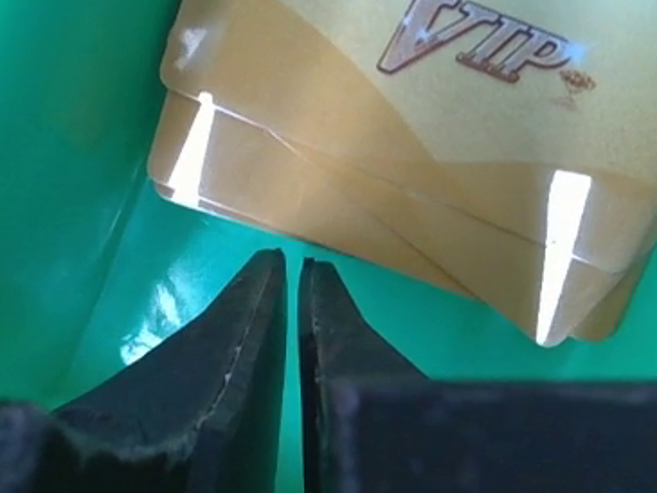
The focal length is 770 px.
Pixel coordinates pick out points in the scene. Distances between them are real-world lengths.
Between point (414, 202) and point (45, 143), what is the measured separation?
6.0cm

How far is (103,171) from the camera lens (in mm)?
143

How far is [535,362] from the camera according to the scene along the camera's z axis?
0.525ft

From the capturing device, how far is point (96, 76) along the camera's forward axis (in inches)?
4.68

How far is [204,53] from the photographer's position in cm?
13.0

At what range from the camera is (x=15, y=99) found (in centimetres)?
10.0

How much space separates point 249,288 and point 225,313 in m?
0.013

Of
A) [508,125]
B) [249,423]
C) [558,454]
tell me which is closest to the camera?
[558,454]

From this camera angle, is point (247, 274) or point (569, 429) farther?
point (247, 274)

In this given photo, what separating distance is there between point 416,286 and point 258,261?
0.038 m

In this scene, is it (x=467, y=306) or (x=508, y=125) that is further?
(x=467, y=306)

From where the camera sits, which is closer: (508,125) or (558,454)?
(558,454)

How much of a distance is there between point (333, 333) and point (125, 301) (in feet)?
0.285

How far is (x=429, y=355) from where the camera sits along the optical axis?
0.550ft

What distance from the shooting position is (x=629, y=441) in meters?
0.033

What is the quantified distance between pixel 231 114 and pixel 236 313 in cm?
3.8

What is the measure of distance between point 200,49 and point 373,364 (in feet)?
0.215

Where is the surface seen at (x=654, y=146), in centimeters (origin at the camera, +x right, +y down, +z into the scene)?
(5.1, -1.6, 12.1)

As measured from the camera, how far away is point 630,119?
0.120 m

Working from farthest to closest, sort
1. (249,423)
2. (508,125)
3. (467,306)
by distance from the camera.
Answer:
1. (467,306)
2. (508,125)
3. (249,423)

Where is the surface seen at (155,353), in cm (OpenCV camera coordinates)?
(-2.1, 1.3, 9.7)

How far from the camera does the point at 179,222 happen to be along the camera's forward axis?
0.169m

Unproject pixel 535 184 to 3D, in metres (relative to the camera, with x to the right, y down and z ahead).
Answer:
(0.034, -0.010, 0.126)
